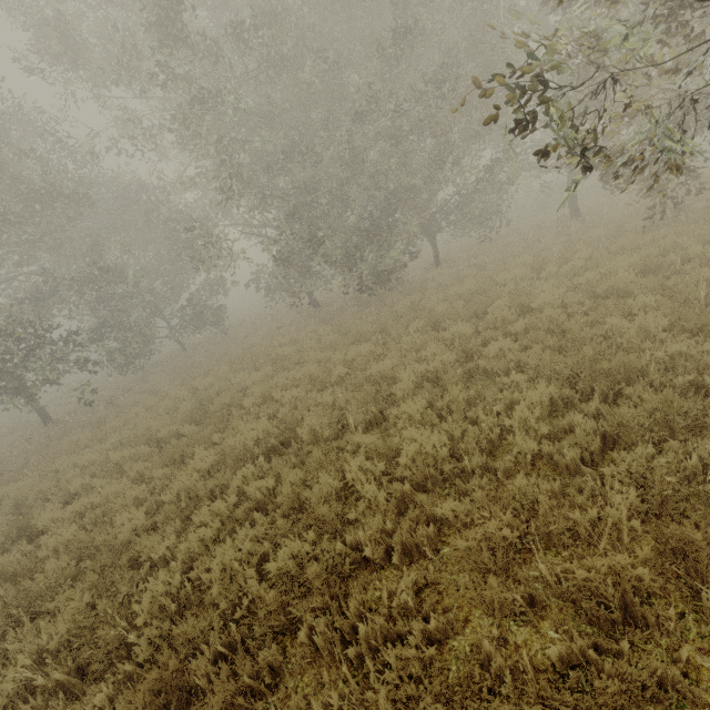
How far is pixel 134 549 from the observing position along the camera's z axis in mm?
5465

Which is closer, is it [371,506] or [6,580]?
[371,506]

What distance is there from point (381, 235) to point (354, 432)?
431 inches

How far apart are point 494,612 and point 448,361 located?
14.7 feet

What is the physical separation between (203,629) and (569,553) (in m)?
3.68

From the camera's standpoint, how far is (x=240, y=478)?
18.6 feet

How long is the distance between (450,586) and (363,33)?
17499 mm

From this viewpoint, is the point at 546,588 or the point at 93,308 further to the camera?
the point at 93,308

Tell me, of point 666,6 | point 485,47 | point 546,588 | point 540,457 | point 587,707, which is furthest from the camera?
point 485,47

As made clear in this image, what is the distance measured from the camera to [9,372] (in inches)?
483

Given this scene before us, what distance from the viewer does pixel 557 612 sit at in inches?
110

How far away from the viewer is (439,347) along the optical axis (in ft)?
24.6

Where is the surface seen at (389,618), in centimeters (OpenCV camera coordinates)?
(33, 250, 336)

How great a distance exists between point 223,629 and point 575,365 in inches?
228

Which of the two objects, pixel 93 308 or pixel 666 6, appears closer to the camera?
pixel 666 6

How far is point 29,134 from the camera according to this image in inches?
600

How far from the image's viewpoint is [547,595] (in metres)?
2.83

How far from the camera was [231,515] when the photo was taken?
205 inches

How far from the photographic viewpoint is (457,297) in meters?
11.3

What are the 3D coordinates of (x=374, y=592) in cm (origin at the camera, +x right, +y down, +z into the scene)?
(20, 242, 361)

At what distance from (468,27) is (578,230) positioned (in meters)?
8.05

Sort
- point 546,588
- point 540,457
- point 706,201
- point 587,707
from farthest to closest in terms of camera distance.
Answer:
point 706,201 > point 540,457 > point 546,588 > point 587,707

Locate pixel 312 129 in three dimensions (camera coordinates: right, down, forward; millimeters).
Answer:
(-1611, -8516, 13391)
